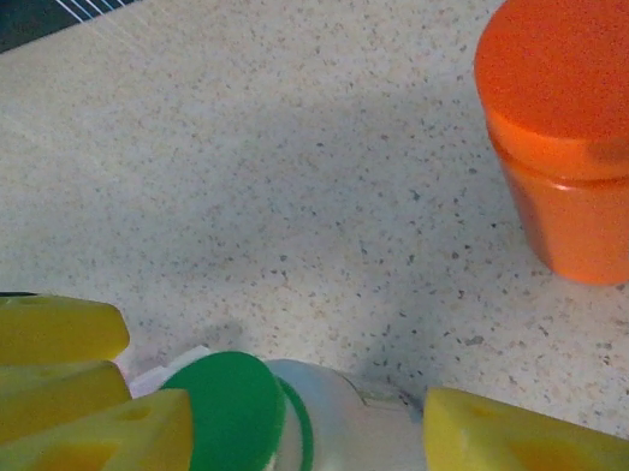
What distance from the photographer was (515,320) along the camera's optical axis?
0.626 ft

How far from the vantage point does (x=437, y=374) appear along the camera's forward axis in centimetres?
19.8

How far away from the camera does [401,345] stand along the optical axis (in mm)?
210

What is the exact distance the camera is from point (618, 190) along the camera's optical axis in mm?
109

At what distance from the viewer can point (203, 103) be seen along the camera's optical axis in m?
0.345

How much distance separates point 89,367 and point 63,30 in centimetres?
55.6

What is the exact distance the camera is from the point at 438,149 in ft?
0.773

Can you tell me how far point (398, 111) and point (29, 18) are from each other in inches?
19.40

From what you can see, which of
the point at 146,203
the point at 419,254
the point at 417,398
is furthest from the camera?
the point at 146,203

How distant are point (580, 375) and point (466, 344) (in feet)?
0.138

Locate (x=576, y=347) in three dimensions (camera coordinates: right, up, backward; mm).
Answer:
(98, -42, -177)

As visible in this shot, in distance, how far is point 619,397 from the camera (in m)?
0.166

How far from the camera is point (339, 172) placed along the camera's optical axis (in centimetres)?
26.1

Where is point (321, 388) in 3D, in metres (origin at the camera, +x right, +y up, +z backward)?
(0.002, -0.044, -0.133)

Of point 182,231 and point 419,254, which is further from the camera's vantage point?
point 182,231

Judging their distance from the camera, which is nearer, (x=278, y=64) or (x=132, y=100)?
(x=278, y=64)

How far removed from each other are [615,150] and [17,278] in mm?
434
